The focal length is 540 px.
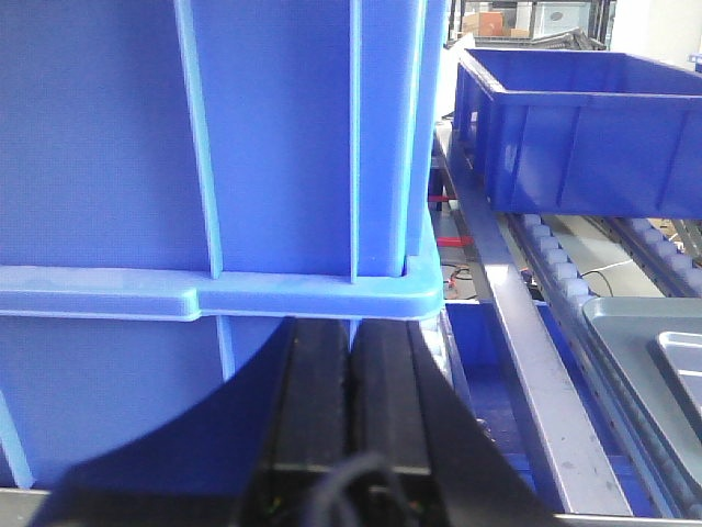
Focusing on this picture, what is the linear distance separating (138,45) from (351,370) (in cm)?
18.4

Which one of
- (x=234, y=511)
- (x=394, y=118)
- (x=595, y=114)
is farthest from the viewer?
(x=595, y=114)

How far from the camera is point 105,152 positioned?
24.7cm

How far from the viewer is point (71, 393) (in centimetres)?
30.3

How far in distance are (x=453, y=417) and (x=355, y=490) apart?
19 millimetres

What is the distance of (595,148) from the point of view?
27.15 inches

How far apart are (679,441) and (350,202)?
281mm

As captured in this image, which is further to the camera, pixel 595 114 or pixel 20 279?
pixel 595 114

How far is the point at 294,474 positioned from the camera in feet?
0.23

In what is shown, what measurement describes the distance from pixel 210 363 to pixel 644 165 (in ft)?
2.10

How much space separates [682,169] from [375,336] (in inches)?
29.47

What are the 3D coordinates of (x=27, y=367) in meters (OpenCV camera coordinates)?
(-0.166, 0.070, 0.295)

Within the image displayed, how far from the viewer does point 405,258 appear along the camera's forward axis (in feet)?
0.90

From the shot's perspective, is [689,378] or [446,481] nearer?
[446,481]

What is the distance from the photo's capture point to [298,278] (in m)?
0.27

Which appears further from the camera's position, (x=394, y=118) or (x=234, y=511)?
(x=394, y=118)

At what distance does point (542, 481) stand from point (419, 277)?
0.17 metres

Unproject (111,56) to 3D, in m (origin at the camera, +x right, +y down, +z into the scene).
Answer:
(-0.093, -0.075, 0.227)

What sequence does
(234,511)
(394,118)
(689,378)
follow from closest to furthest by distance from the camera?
(234,511), (394,118), (689,378)

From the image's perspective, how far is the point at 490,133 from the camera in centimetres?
68.7

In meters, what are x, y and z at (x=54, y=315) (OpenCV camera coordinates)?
(-0.135, 0.037, 0.263)

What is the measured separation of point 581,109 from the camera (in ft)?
2.18

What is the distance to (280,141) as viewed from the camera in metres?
0.24
